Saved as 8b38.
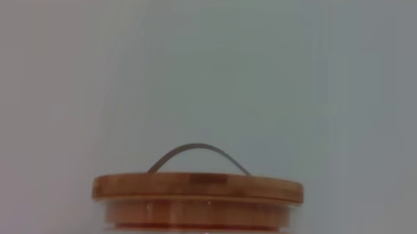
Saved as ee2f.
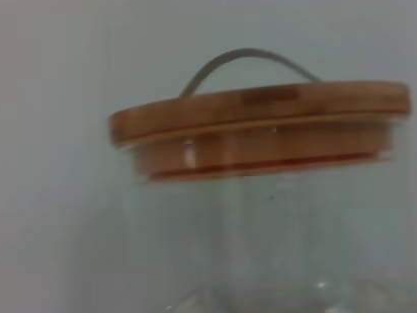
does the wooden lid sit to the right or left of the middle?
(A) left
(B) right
B
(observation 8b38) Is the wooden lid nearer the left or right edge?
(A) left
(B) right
A
